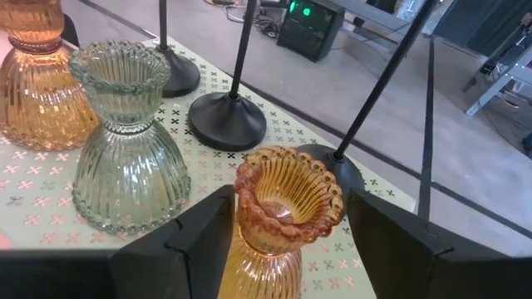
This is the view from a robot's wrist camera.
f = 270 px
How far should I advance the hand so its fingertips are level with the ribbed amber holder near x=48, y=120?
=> 7.3 cm
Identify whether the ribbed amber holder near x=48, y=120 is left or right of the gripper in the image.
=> left
